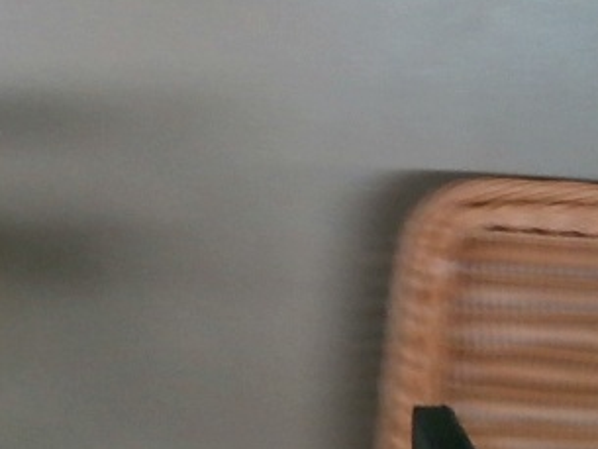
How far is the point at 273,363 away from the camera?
429 mm

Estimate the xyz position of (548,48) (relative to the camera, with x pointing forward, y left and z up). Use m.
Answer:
(0.395, -0.128, 0.092)

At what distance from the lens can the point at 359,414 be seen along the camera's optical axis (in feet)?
1.436

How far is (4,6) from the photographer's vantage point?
37.8 cm

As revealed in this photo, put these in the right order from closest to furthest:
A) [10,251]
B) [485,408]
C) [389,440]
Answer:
1. [389,440]
2. [10,251]
3. [485,408]

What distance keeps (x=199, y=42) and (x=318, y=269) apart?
0.452ft

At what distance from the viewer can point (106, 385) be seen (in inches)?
16.92

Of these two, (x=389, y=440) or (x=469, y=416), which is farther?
(x=469, y=416)

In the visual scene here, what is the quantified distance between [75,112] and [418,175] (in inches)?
7.30

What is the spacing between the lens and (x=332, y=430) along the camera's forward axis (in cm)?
43.9

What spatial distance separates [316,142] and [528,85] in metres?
0.114

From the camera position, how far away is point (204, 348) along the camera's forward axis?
16.77 inches

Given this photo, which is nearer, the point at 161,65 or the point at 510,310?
the point at 161,65

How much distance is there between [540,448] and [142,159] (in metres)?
0.272

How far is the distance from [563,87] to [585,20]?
0.117ft

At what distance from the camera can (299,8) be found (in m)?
0.385

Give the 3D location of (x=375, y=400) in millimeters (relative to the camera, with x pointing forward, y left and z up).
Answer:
(437, -41, -97)

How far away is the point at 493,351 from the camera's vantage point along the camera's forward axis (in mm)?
431

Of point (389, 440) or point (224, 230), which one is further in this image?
point (224, 230)

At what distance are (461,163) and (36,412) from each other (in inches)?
10.79

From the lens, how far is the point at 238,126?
398 mm

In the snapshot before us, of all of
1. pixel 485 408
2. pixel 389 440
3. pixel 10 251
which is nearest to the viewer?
pixel 389 440

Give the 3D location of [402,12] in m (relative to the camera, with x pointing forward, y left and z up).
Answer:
(0.388, -0.053, 0.109)
